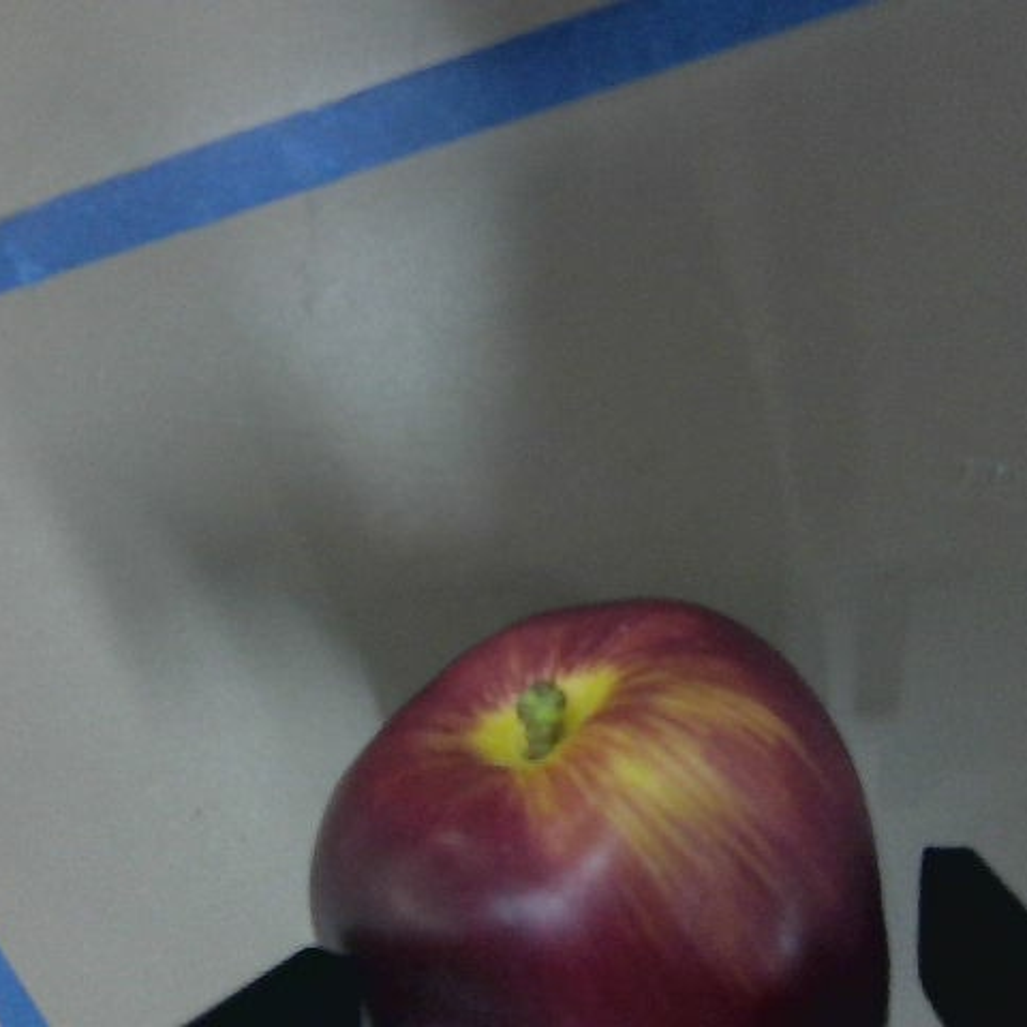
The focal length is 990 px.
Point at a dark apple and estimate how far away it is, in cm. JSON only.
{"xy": [606, 829], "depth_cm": 12.2}
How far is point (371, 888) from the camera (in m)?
0.13
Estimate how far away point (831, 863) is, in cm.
12.7
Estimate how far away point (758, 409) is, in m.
0.15
